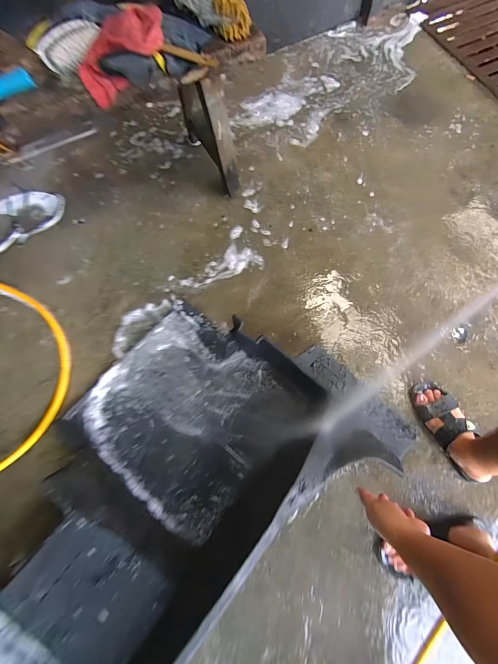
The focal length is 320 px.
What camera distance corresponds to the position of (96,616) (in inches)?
29.67

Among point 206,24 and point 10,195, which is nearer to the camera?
point 206,24

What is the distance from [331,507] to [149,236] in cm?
99.3

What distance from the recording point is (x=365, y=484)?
33.56 inches

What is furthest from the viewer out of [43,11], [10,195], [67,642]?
[10,195]

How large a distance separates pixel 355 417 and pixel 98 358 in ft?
2.44

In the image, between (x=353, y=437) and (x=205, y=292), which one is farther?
(x=205, y=292)

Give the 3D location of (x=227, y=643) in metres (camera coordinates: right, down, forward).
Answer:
(-0.041, 0.714, 0.804)

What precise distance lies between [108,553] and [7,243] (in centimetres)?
100.1

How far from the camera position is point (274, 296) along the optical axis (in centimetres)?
102.2

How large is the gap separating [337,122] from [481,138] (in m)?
0.59

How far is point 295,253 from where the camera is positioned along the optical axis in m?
1.06

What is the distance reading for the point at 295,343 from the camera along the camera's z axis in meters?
0.98

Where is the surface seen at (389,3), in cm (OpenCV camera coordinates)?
(71.9, -168.6, 148.8)

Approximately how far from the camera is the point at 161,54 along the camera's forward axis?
2.323ft

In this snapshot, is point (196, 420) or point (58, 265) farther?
point (58, 265)

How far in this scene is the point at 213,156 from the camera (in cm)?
104.4

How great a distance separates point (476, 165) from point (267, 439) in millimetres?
1297

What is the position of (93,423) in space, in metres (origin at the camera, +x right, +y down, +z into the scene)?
(-0.412, 0.241, 0.937)

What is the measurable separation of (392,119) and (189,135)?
82.7 centimetres

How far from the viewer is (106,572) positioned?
764 mm

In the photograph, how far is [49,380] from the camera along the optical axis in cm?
102.4

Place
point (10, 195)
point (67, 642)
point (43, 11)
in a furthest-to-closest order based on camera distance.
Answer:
point (10, 195)
point (43, 11)
point (67, 642)
